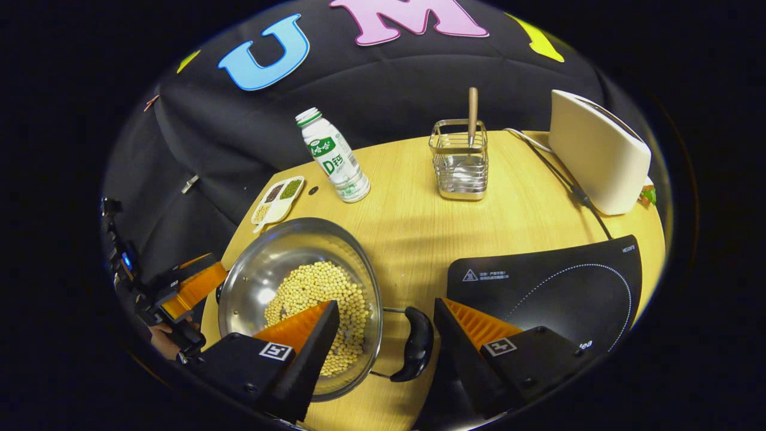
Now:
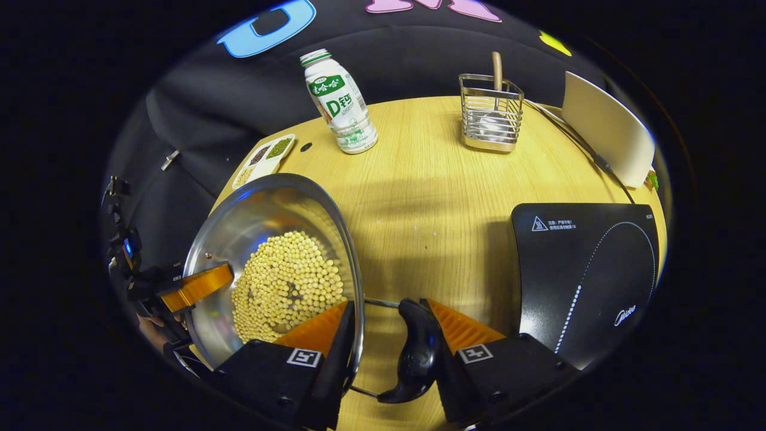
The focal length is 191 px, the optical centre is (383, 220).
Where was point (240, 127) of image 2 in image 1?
[254, 160]
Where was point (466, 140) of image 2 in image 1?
[440, 191]
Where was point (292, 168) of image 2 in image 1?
[302, 210]
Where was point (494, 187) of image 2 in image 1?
[458, 235]
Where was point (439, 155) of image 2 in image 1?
[417, 206]
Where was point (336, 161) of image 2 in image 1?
[336, 208]
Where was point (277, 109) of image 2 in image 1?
[288, 146]
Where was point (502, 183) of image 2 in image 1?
[466, 231]
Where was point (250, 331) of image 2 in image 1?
hidden
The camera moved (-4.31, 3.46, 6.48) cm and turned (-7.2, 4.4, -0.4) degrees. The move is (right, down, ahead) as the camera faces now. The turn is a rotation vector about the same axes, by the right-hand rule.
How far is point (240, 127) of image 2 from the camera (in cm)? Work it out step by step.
In image 1: (254, 160)
Lens distortion: too large to triangulate
Depth by eye: about 47.9 cm
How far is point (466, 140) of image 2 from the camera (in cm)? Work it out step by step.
In image 1: (440, 191)
Lens distortion: too large to triangulate
Depth by eye: about 21.8 cm
